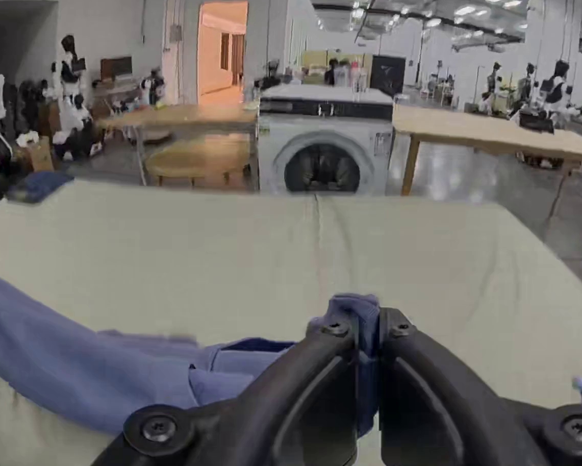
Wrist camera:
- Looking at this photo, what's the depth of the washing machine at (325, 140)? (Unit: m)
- 1.178 m
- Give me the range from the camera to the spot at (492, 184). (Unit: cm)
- 241.0 cm
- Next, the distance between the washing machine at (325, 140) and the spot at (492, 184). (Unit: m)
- 2.259 m
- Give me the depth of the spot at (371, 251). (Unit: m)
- 0.634 m
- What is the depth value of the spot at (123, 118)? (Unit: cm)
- 143.6 cm
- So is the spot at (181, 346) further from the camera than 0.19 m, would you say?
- yes
